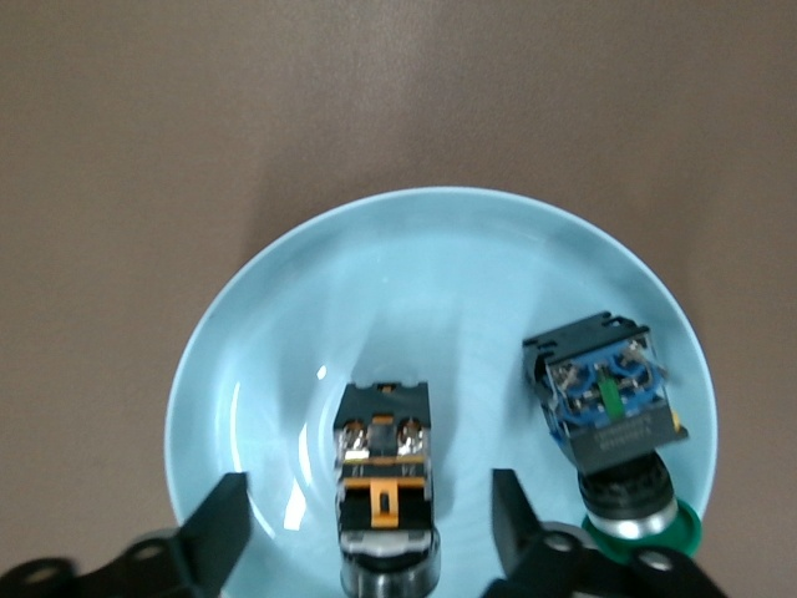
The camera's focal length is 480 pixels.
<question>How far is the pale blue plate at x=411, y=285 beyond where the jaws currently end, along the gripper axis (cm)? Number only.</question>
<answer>1.1</answer>
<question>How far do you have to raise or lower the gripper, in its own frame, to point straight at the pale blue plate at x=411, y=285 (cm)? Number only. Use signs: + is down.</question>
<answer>-6.8</answer>
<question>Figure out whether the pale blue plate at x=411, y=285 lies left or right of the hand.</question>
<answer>right</answer>
